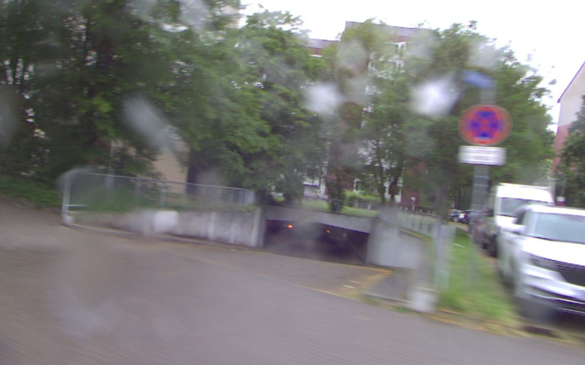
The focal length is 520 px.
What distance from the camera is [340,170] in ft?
107

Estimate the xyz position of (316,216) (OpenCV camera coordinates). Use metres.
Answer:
(1.53, 2.16, 34.24)

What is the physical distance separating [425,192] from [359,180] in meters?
11.7

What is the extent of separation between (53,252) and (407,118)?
20.7 m

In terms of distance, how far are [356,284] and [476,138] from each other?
154 inches

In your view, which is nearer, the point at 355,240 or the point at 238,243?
the point at 238,243

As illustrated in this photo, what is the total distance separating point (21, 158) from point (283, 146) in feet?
53.8

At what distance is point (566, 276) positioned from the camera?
735cm

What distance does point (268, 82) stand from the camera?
95.4ft

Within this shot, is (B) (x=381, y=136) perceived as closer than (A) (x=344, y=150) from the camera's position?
Yes

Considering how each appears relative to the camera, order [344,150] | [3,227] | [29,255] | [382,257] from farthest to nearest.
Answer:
[344,150] → [382,257] → [3,227] → [29,255]

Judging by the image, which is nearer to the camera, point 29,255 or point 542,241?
point 29,255

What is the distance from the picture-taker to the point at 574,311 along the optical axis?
23.7 feet

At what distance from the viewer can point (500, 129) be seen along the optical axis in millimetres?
7771

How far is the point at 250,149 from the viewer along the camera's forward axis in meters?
27.0

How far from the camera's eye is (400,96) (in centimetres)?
2731

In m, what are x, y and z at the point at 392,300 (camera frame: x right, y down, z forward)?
(1.46, 1.66, 7.64)

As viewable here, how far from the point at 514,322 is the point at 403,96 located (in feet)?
69.0

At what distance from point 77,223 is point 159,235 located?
343 cm

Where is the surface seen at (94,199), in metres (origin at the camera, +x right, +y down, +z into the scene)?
(-4.95, 0.41, 12.72)

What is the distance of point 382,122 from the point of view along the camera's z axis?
87.8ft

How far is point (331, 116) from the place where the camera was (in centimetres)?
3374

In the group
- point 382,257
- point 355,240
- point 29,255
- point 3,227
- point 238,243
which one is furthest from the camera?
point 355,240
